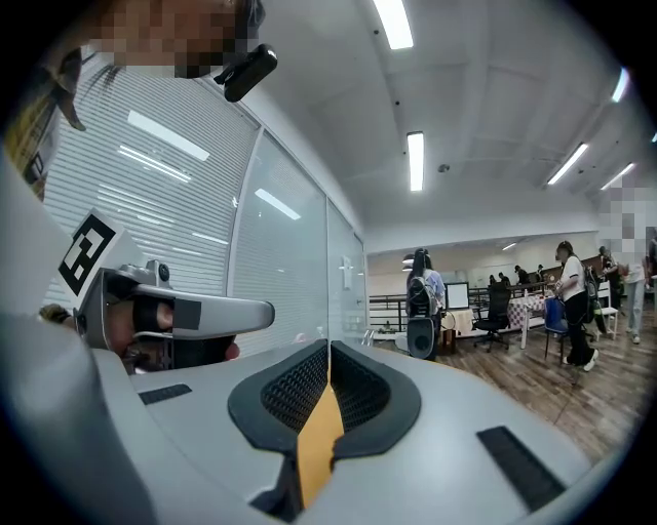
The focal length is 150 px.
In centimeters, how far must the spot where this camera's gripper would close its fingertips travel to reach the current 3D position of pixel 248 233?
87.2

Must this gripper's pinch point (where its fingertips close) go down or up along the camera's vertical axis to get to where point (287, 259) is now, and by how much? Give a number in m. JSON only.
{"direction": "up", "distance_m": 0.085}

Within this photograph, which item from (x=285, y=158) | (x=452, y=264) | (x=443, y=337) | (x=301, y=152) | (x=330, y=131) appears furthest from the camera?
(x=452, y=264)

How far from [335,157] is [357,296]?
248.5cm

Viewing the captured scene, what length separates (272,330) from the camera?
0.897m

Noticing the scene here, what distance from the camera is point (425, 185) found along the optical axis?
10.288 feet

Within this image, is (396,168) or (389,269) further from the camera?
(389,269)

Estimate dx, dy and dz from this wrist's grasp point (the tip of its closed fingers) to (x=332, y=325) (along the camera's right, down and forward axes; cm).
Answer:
(3.7, 64.2, 157.8)

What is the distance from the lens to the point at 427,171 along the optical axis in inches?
108.52

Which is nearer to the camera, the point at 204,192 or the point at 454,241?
the point at 204,192

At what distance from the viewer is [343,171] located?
266.2 centimetres

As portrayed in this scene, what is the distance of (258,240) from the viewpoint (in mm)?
876

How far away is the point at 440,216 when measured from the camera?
3.148 meters

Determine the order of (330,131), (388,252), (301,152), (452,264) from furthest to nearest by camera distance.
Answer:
(452,264) > (388,252) > (330,131) > (301,152)

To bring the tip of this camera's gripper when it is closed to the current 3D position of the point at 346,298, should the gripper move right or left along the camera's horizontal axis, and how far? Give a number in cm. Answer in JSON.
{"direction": "right", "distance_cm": 25.3}

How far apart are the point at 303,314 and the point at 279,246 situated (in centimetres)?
57.5

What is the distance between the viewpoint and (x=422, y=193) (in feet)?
10.935

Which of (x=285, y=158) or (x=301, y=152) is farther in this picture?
(x=301, y=152)

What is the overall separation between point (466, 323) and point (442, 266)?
4208mm

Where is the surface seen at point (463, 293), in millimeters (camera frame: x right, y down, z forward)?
(2212, 488, 2071)

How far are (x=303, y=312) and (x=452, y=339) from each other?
259.5cm

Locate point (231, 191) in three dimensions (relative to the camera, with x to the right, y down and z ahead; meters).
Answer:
(-0.543, -0.406, 0.730)

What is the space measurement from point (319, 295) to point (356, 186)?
2865 mm

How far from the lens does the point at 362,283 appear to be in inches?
128.20

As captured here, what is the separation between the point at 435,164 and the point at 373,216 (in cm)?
189.9

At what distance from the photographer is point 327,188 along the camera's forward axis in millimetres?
1922

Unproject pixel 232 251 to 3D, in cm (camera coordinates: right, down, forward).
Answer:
(-48.9, -6.3, 70.8)
